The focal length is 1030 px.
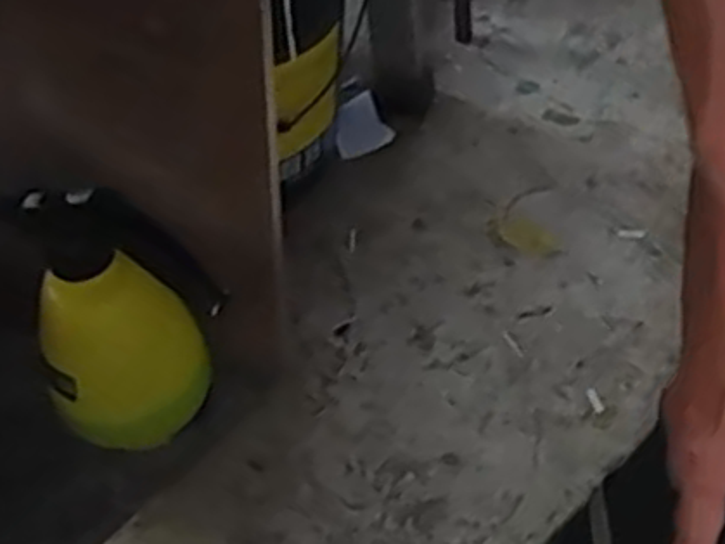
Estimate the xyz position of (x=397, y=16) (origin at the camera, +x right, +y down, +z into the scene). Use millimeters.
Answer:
(37, -271, 1096)

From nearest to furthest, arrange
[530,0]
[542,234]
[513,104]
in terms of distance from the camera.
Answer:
[542,234]
[513,104]
[530,0]

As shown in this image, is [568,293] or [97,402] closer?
[97,402]

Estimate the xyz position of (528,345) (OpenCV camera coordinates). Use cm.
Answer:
(15.7, 6.9, 97.1)

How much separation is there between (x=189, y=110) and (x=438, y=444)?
0.358m

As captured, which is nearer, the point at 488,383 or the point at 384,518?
the point at 384,518

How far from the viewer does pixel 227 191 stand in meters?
0.835

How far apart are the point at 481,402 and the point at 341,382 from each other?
13.1 cm

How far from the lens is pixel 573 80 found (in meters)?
1.235

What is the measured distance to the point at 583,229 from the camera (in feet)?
3.492

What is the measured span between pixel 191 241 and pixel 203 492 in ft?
0.737

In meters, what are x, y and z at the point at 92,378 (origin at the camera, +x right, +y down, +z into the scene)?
(-0.219, 0.086, 0.843)

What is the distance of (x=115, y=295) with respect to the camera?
82.2cm

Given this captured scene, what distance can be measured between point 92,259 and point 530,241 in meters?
0.455

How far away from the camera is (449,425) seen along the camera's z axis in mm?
922

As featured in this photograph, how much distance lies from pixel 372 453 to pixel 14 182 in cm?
37.5

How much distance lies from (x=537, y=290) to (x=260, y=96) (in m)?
0.353

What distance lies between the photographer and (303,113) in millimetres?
1003

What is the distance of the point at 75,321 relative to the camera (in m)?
0.825

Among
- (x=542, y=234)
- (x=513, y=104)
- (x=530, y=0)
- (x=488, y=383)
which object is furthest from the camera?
(x=530, y=0)

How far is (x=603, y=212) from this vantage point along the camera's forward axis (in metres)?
1.078

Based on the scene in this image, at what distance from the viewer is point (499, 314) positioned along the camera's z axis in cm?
100.0
